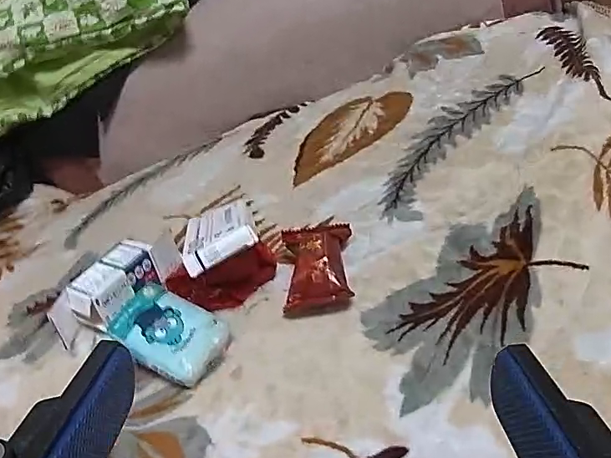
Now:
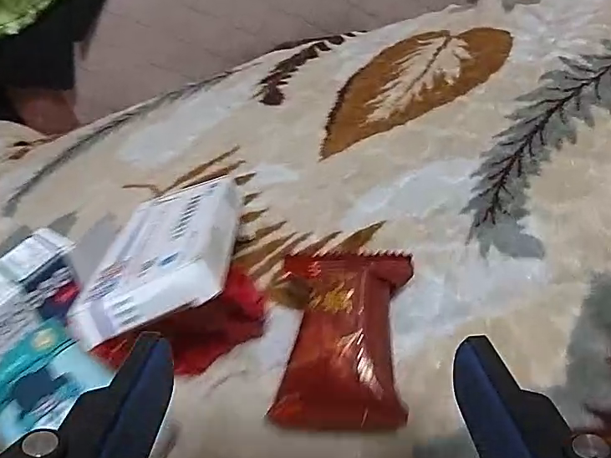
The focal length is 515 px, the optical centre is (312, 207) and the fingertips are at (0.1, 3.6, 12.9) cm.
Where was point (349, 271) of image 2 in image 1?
[317, 233]
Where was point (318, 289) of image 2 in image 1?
[302, 242]
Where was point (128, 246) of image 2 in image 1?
[198, 233]
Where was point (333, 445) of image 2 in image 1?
[318, 318]
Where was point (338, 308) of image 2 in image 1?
[314, 247]
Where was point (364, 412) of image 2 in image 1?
[332, 296]
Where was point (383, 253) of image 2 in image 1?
[334, 225]
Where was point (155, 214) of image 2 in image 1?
[205, 219]
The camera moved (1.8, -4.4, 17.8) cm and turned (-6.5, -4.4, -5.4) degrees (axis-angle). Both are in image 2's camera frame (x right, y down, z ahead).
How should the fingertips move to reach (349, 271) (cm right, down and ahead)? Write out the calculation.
In image 1: (317, 233)
Lens distortion: small
Corrected for the turn = (317, 233) rotated by (6.5, 4.4, 5.4) degrees = (357, 177)
Disparity in y = 177 - 271 = -94 px
Pixels from centre = 177 - 207 = -30 px
Depth = (focal length × move down - pixels from centre × move ahead) / disparity = (515 × (-4.4) - (-30) × 17.8) / (-94) = (-2266 - (-534)) / (-94) = -1732 / (-94) = 18.4 cm
Right of the camera = (x - centre x) × depth / focal length = (349 - 312) × 18.4 / 515 = 1.3 cm
Down from the camera = (y - centre y) × depth / focal length = (271 - 207) × 18.4 / 515 = 2.3 cm
Offset = (right, down, depth) - fingertips = (1.3, 2.3, 18.4) - (0.1, 3.6, 12.9) = (1.2, -1.3, 5.5) cm
Is that point where the fingertips would close? no
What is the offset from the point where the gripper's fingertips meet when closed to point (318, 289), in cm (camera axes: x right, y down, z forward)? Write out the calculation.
In image 1: (302, 242)
Lens distortion: small
Corrected for the turn = (302, 242) rotated by (6.5, 4.4, 5.4) degrees = (341, 184)
Disparity in y = 184 - 289 = -105 px
Pixels from centre = 184 - 207 = -23 px
Depth = (focal length × move down - pixels from centre × move ahead) / disparity = (515 × (-4.4) - (-23) × 17.8) / (-105) = (-2266 - (-409.4)) / (-105) = -1856.6 / (-105) = 17.7 cm
Right of the camera = (x - centre x) × depth / focal length = (318 - 312) × 17.7 / 515 = 0.2 cm
Down from the camera = (y - centre y) × depth / focal length = (289 - 207) × 17.7 / 515 = 2.8 cm
Offset = (right, down, depth) - fingertips = (0.2, 2.8, 17.7) - (0.1, 3.6, 12.9) = (0.1, -0.8, 4.8) cm
Is that point where the fingertips would close? no
